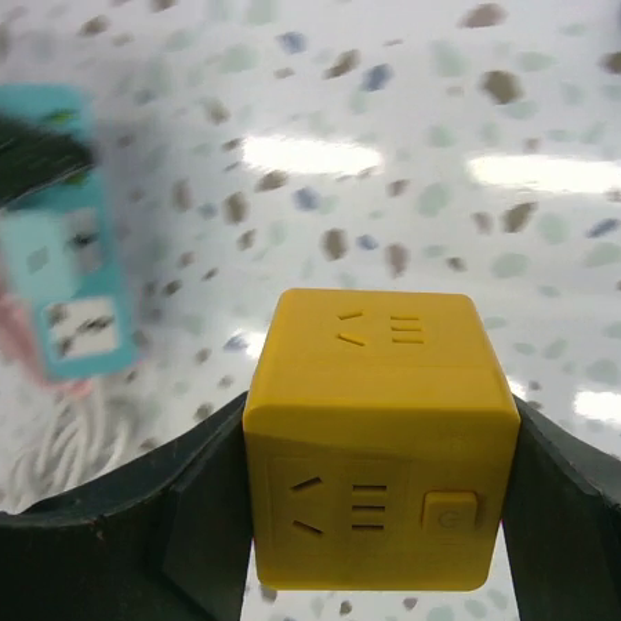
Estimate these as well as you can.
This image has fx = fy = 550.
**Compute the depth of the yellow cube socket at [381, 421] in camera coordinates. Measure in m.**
~0.111 m

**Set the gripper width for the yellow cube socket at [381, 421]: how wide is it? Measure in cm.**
~5.7 cm

